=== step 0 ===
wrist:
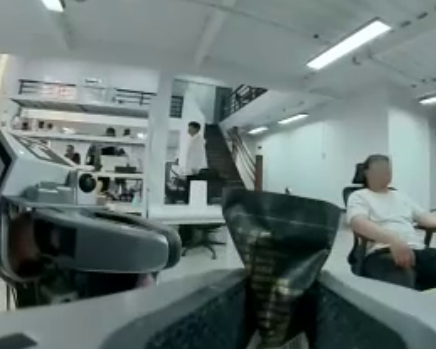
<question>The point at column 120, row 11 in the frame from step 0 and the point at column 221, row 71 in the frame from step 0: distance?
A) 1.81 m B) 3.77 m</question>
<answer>A) 1.81 m</answer>
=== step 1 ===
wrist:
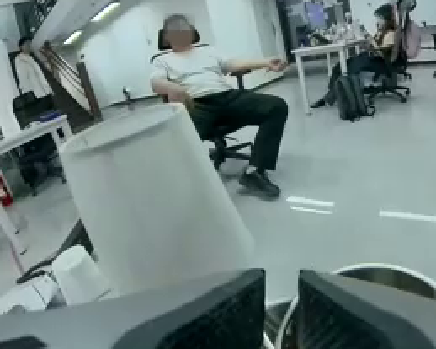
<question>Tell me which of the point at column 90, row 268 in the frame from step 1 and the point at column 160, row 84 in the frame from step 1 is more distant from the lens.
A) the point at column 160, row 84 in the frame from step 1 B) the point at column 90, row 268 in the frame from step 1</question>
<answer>A) the point at column 160, row 84 in the frame from step 1</answer>
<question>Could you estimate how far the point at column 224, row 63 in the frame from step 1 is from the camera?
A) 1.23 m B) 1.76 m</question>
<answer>B) 1.76 m</answer>
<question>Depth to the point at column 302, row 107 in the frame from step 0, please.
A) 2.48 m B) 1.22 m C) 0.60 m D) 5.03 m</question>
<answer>D) 5.03 m</answer>
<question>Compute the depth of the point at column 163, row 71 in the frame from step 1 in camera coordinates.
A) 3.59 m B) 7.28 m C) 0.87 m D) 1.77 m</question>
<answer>D) 1.77 m</answer>
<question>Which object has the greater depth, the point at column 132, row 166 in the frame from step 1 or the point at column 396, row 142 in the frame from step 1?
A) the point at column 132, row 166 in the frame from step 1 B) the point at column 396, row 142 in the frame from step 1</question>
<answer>B) the point at column 396, row 142 in the frame from step 1</answer>
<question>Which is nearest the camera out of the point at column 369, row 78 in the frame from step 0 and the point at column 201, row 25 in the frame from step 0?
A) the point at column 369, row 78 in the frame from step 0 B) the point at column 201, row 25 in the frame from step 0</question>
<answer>B) the point at column 201, row 25 in the frame from step 0</answer>
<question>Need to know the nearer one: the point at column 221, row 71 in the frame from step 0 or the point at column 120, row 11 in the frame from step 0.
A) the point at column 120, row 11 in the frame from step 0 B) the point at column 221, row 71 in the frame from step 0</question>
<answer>A) the point at column 120, row 11 in the frame from step 0</answer>
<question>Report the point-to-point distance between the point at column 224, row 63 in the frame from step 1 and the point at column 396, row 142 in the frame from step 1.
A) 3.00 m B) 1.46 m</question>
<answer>B) 1.46 m</answer>
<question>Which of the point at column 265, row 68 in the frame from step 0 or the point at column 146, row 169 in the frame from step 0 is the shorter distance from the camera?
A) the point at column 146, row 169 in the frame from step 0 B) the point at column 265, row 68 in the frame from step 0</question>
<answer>A) the point at column 146, row 169 in the frame from step 0</answer>
